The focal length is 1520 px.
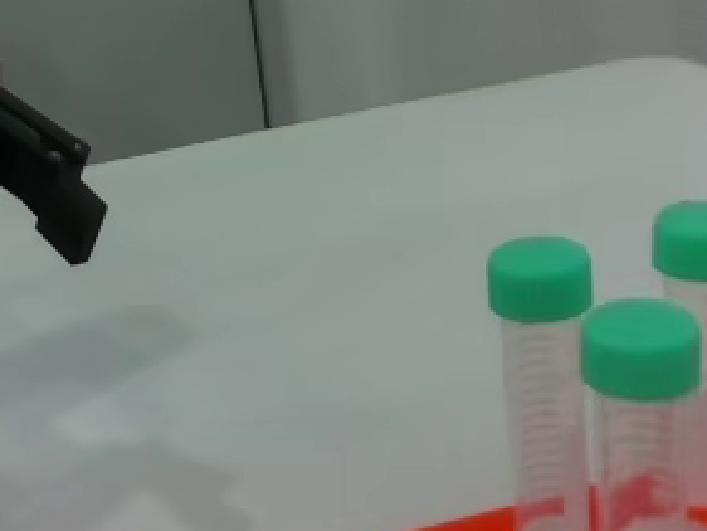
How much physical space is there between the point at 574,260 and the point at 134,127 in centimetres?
155.7

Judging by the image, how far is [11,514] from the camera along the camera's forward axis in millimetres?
496

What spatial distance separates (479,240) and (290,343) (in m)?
0.12

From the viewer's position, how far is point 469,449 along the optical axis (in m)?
0.52

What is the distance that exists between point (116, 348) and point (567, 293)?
31.4 centimetres

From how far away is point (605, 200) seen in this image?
2.357 ft

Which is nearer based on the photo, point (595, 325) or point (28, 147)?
point (595, 325)

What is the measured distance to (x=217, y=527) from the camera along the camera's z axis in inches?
19.01

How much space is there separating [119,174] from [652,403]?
539 millimetres

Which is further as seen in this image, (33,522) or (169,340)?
(169,340)

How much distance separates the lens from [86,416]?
1.822 ft

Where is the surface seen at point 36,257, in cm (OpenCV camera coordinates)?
(-14.7, -0.3, 69.9)

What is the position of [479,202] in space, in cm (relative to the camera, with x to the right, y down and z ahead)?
(6.0, -3.0, 73.0)

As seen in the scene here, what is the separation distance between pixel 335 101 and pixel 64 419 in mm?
1075

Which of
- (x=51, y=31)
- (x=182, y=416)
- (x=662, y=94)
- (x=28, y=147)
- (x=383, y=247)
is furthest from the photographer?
(x=51, y=31)

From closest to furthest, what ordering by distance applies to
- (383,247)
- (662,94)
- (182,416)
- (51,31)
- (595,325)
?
(595,325) < (182,416) < (383,247) < (662,94) < (51,31)

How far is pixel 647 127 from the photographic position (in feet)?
2.67

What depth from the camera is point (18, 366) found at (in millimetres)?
596

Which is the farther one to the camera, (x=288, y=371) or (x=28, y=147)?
(x=288, y=371)

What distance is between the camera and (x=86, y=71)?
1.81 meters

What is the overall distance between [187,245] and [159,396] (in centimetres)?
14.9

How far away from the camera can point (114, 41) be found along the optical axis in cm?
179.5

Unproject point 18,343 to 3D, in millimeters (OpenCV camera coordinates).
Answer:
(-137, 32, 616)
